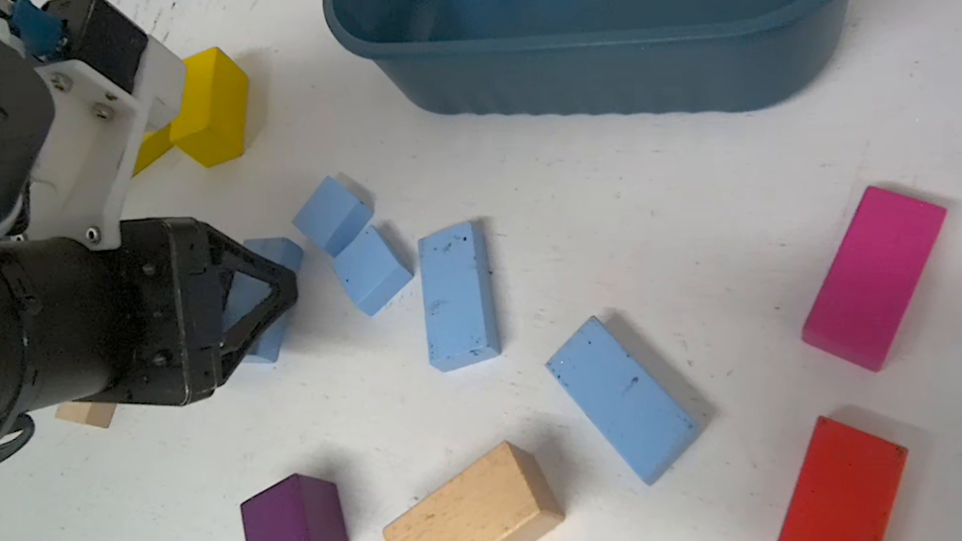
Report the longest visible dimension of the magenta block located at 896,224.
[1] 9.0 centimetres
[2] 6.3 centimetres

[2] 6.3 centimetres

